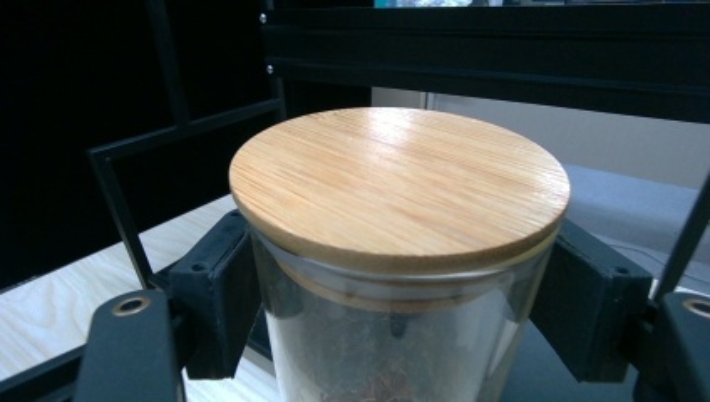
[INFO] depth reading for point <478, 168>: 7.5 centimetres
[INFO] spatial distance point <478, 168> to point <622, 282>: 3.3 centimetres
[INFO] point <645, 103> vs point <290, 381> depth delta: 15.9 centimetres
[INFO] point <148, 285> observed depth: 32.9 centimetres
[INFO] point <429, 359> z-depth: 6.1 centimetres
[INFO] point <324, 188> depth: 6.7 centimetres
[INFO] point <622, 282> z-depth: 6.7 centimetres
